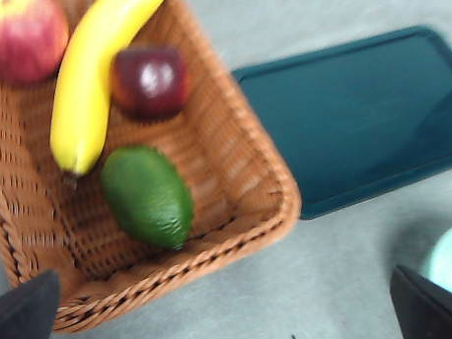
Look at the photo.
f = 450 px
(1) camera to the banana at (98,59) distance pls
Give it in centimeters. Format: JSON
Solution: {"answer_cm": 35.8}
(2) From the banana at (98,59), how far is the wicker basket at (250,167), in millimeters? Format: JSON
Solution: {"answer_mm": 149}
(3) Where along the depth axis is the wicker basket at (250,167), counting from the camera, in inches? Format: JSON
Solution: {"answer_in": 13.6}
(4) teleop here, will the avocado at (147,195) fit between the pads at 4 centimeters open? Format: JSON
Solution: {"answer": false}
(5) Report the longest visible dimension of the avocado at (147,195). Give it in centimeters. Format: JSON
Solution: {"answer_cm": 8.4}
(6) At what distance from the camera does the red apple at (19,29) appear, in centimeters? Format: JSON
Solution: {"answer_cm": 33.5}
